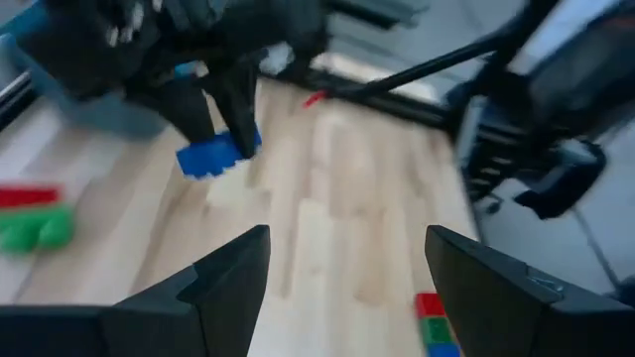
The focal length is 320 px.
[request] With the red block at x=429, y=305 as the goal, is the required motion of the green block at x=34, y=226 to the left or to the right in the image?
[reply] right
[request] Quick one: down or up in the image to get the gripper lined up with the red block at x=429, y=305?
[reply] down
[request] vertically in the picture, does the green block at x=34, y=226 go down or up to reach the red block at x=429, y=305?
[reply] down
